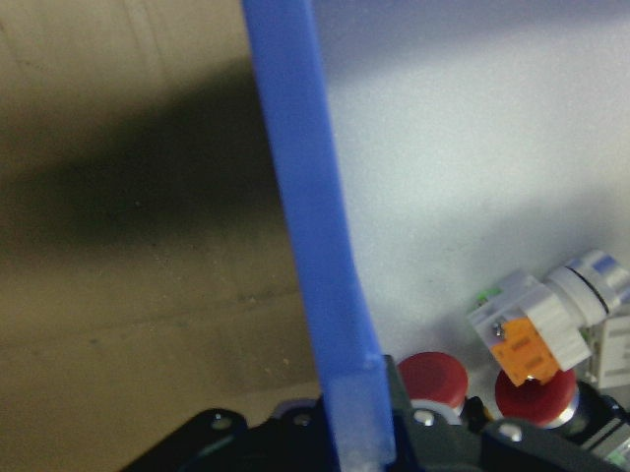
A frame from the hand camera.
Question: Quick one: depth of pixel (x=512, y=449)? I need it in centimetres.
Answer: Close to 9.8 cm.

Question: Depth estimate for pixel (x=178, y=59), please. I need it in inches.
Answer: It's roughly 9.7 in from the lens.

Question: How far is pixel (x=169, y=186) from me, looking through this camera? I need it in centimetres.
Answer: Around 26.7 cm.

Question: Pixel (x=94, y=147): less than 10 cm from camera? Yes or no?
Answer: no

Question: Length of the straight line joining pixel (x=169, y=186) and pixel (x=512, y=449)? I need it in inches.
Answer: About 8.9 in.

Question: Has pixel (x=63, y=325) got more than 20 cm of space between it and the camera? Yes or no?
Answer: yes

